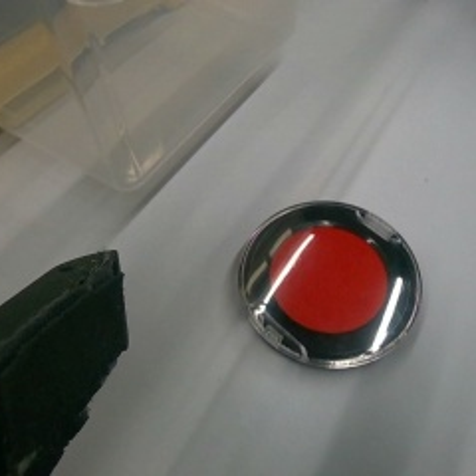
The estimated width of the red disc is 1.6 in.
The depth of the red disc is 5.8 in.
